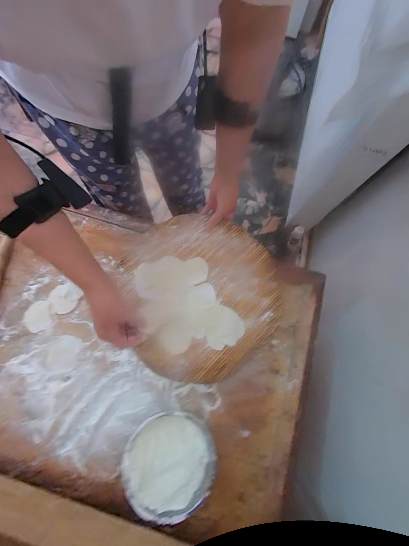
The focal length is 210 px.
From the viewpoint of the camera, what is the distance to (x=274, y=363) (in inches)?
17.12

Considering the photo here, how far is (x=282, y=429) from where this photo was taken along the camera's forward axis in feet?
1.32

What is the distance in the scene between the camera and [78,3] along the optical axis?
166 millimetres

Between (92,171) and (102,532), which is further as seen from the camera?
(92,171)

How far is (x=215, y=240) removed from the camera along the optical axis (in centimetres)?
48.3

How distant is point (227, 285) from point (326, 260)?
57.0 cm

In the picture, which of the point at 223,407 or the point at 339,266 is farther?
the point at 339,266

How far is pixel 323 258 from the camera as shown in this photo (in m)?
0.85

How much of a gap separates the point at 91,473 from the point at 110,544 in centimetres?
11.3

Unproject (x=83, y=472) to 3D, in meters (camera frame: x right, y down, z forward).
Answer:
(-0.209, 0.345, 0.364)

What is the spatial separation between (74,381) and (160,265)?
0.28 meters

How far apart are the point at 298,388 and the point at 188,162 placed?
647 millimetres

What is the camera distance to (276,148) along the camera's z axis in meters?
1.31

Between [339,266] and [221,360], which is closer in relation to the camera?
[221,360]

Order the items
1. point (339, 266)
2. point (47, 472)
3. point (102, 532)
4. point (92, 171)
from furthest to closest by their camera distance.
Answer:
point (339, 266) → point (92, 171) → point (47, 472) → point (102, 532)

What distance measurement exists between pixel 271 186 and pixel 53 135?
112.0 cm

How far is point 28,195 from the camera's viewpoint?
258mm

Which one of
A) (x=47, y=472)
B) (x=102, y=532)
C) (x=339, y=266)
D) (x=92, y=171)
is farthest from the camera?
(x=339, y=266)

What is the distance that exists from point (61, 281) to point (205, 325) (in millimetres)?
329

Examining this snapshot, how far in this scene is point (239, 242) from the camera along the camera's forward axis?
1.597ft

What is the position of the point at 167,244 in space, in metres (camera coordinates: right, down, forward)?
(-0.086, -0.067, 0.486)

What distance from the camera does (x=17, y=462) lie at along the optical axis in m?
0.37

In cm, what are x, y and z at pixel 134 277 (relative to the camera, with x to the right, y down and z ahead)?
(-15.4, 1.0, 46.3)
